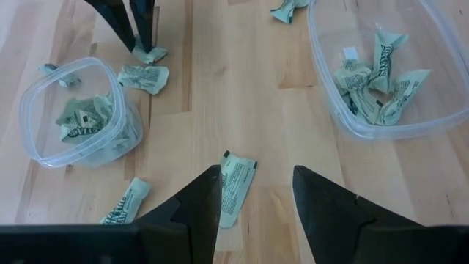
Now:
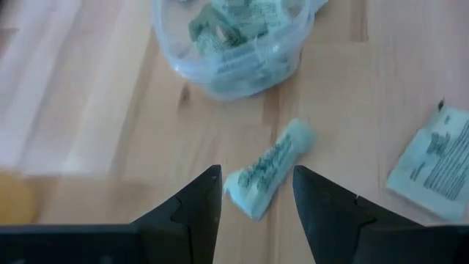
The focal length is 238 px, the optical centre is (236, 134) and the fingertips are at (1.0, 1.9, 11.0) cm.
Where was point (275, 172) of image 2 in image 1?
[126, 215]
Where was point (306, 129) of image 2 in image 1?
[142, 183]
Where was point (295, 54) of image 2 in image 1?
[137, 128]
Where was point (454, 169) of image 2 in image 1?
[231, 194]
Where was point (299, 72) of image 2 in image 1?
[148, 136]
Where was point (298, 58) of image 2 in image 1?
[142, 129]
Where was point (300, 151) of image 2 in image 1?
[141, 197]
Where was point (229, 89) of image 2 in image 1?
[98, 158]
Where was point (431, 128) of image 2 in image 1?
[221, 170]
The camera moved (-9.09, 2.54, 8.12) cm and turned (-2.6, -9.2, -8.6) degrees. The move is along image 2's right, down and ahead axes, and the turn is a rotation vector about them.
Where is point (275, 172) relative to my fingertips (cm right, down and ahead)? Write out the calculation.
In image 1: (126, 215)
Lens distortion: small
Corrected for the turn = (126, 215) rotated by (2.6, 9.2, 8.6) degrees = (161, 185)
Disparity in x = 161 − 275 = -114 px
Pixels from centre = 161 − 236 = -75 px
Depth = (focal length × move right − pixels from centre × move ahead) / disparity = (238 × (-9.09) − (-75) × 8.12) / (-114) = (-2163.42 − (-609)) / (-114) = -1554.42 / (-114) = 13.6 cm
Right of the camera = (x − centre x) × depth / focal length = (275 − 236) × 13.6 / 238 = 2.2 cm
Down from the camera = (y − centre y) × depth / focal length = (172 − 134) × 13.6 / 238 = 2.2 cm
Offset = (right, down, depth) − fingertips = (2.2, 2.2, 13.6) − (1.0, 1.9, 11.0) = (1.2, 0.3, 2.6) cm
Between the fingers? no
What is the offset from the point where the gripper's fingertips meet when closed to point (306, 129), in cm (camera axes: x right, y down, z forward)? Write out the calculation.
In image 1: (142, 183)
Lens distortion: small
Corrected for the turn = (142, 183) rotated by (2.6, 9.2, 8.6) degrees = (179, 159)
Disparity in x = 179 − 306 = -127 px
Pixels from centre = 179 − 236 = -57 px
Depth = (focal length × move right − pixels from centre × move ahead) / disparity = (238 × (-9.09) − (-57) × 8.12) / (-127) = (-2163.42 − (-462.84)) / (-127) = -1700.58 / (-127) = 13.4 cm
Right of the camera = (x − centre x) × depth / focal length = (306 − 236) × 13.4 / 238 = 3.9 cm
Down from the camera = (y − centre y) × depth / focal length = (129 − 134) × 13.4 / 238 = -0.3 cm
Offset = (right, down, depth) − fingertips = (3.9, -0.3, 13.4) − (1.0, 1.9, 11.0) = (2.9, -2.2, 2.4) cm
Between the fingers? no
